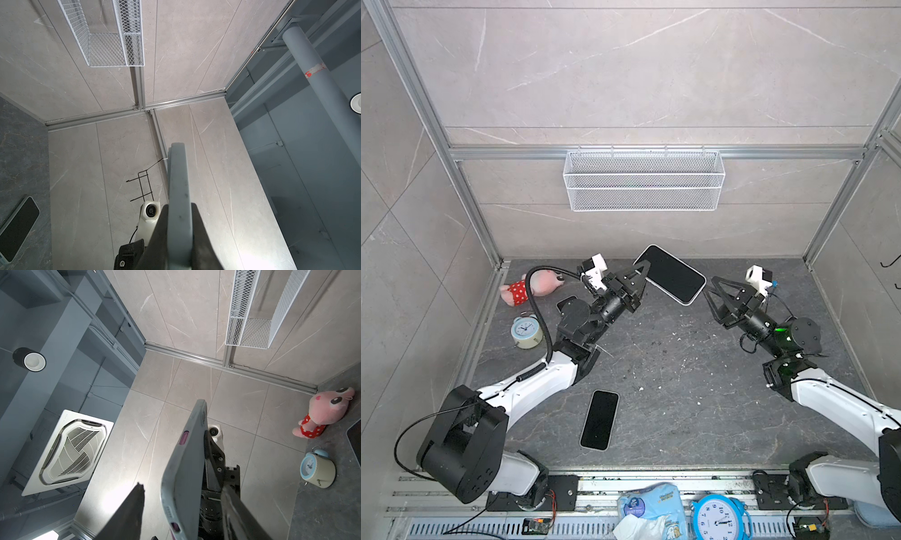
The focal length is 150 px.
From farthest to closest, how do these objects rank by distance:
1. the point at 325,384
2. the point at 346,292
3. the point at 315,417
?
the point at 325,384
the point at 315,417
the point at 346,292

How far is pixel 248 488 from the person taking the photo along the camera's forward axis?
0.690 m

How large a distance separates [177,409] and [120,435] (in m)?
0.357

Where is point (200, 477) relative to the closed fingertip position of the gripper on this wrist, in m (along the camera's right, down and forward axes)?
(0.022, 0.027, 0.078)

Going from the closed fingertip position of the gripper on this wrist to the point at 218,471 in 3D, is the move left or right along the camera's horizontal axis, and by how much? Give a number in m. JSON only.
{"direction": "right", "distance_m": 0.055}

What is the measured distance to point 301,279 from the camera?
27.5 cm

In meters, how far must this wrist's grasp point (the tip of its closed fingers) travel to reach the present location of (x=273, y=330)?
0.472

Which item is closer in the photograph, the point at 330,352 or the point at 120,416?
the point at 330,352

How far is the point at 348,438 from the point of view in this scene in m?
0.414

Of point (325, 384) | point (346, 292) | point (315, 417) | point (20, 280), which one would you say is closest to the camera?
point (346, 292)

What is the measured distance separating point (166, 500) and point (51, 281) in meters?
2.436

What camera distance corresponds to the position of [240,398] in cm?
79.4

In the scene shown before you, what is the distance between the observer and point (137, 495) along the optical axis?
0.269 feet

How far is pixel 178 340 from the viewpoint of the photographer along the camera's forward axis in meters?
0.820

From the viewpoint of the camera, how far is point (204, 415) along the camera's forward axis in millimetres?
206

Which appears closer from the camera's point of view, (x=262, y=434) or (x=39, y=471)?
(x=262, y=434)

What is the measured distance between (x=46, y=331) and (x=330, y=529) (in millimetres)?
2497

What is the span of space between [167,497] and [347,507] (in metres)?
0.538

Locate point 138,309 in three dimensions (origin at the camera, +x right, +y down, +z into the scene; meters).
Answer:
(-0.197, -0.417, 0.710)

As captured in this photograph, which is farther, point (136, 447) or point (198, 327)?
point (136, 447)

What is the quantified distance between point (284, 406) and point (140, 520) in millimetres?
847

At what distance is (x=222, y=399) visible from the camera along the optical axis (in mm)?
811

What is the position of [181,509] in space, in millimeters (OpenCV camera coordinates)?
(1, 71, 109)

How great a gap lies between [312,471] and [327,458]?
0.072 metres

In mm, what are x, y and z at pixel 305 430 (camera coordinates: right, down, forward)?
(452, 87, 542)

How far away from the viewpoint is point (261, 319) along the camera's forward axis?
480 mm

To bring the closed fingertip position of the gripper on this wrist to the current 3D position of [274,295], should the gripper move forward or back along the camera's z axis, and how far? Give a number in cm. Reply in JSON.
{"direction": "forward", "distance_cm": 33.4}
